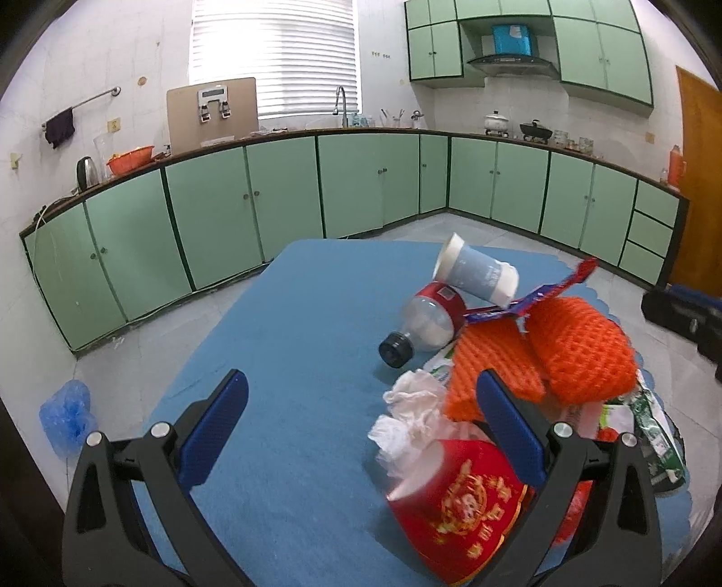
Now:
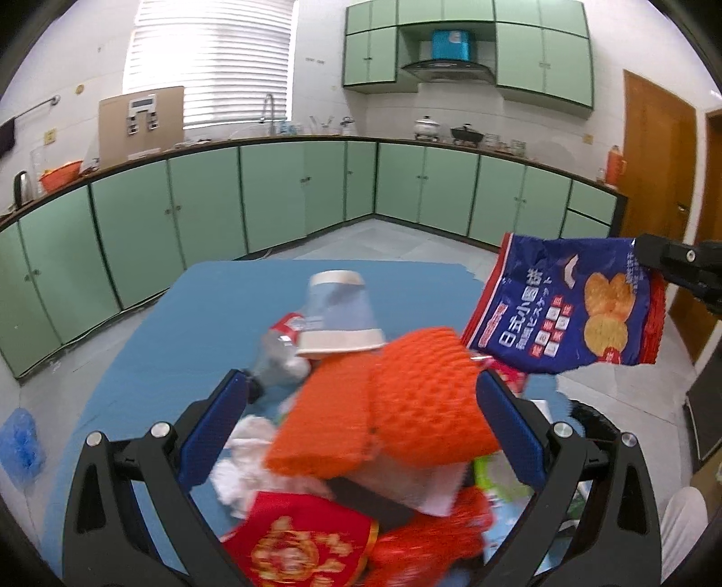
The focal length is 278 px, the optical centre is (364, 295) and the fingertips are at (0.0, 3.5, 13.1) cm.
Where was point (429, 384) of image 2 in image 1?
[586, 332]
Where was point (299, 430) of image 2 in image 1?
[472, 375]
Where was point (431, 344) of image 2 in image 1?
[574, 306]
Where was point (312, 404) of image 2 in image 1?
[477, 354]
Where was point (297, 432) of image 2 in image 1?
[470, 376]
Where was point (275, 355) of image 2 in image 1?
[422, 319]
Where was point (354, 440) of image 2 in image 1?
[529, 377]
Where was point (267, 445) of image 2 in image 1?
[435, 397]
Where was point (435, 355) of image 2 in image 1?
[581, 313]
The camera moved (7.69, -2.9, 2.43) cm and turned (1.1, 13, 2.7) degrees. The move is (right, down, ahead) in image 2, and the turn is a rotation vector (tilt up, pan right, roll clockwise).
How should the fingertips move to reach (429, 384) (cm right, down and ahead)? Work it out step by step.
Match in image 1: (586, 332)
Lens distortion: too large to triangulate
Estimated depth ≈ 14.8 cm
Right of the camera ≈ 3.7 cm
Down from the camera ≈ 5.0 cm
From the fingertips = (right, down, depth) - fingertips = (3.7, 5.0, 14.8) - (0.0, 3.5, 13.1) = (3.7, 1.5, 1.7) cm
Between the fingers? no
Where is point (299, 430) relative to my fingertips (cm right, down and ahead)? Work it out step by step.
Match in image 1: (472, 375)
Lens distortion: too large to triangulate
Estimated depth ≈ 15.1 cm
Right of the camera ≈ -3.9 cm
Down from the camera ≈ 8.2 cm
From the fingertips = (right, down, depth) - fingertips = (-3.9, 8.2, 15.1) - (0.0, 3.5, 13.1) = (-3.9, 4.7, 2.0) cm
Between the fingers? no
